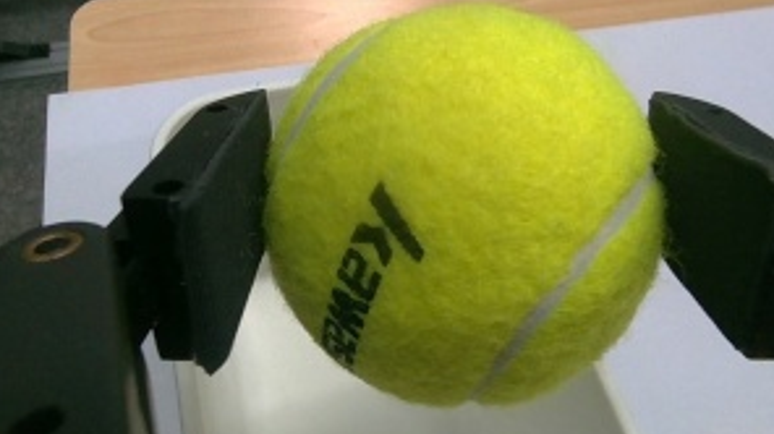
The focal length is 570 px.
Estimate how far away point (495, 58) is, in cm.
6.7
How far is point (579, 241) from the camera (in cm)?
6.5
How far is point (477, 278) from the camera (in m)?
0.063
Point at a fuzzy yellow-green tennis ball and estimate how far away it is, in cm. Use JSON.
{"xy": [464, 220], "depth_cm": 6.2}
